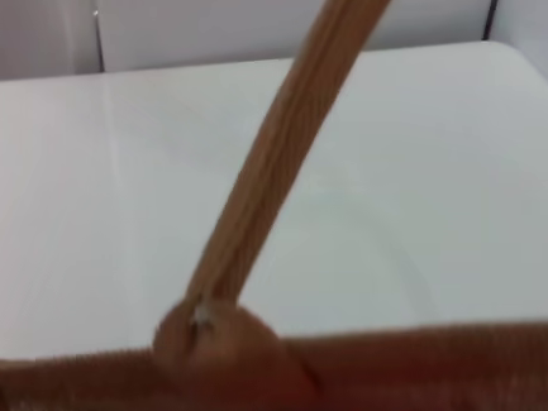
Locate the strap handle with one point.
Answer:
[301, 118]

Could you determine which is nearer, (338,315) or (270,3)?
(338,315)

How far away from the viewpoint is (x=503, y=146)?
26.04 inches

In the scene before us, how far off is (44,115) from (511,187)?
40.4 cm

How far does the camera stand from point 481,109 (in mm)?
707

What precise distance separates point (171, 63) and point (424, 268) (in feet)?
1.229

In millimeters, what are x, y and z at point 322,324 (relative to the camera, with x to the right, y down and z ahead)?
(31, 77, 494)

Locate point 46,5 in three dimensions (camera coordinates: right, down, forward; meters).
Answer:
(-0.218, -0.191, 0.740)

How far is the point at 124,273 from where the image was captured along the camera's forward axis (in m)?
0.524

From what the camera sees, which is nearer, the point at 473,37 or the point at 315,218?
the point at 315,218

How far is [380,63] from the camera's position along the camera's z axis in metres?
0.770

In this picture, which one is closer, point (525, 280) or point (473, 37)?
point (525, 280)

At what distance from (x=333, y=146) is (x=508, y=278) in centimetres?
19.3

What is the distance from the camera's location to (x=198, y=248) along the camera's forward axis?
0.546 metres

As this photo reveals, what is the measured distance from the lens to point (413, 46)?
843 millimetres

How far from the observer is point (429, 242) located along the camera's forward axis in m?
0.560

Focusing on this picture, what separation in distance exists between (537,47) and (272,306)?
0.417 m

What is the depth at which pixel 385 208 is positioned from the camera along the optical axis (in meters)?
0.591
